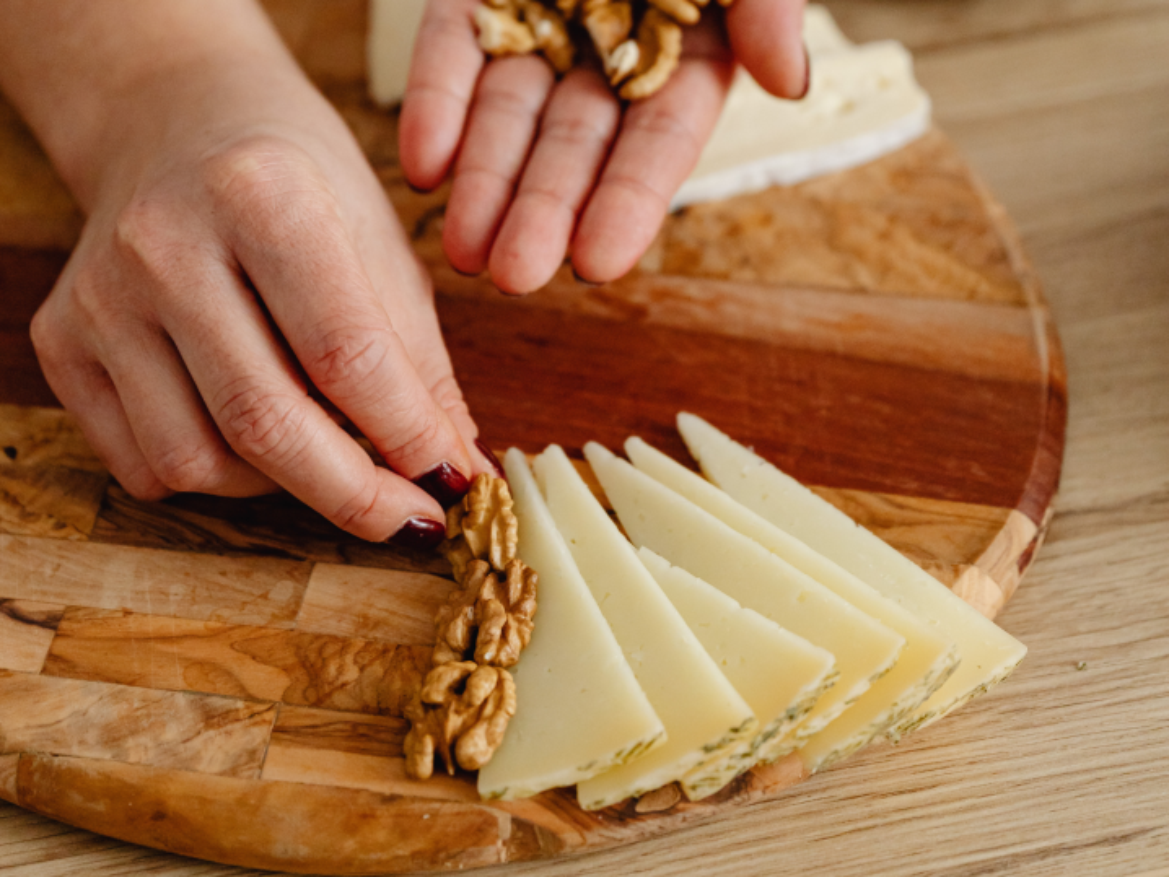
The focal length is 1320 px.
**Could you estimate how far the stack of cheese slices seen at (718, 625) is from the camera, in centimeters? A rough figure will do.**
The depth is 27cm.

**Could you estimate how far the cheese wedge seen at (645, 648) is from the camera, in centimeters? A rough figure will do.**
The depth is 27cm.

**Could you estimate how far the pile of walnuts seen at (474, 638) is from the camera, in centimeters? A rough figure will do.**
The depth is 28cm.

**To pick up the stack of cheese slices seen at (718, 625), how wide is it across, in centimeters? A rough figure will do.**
I'd estimate 10cm.

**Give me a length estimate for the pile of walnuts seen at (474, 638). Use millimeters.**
I make the pile of walnuts seen at (474, 638) about 62mm.

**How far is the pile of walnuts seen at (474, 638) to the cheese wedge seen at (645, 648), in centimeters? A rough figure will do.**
4cm

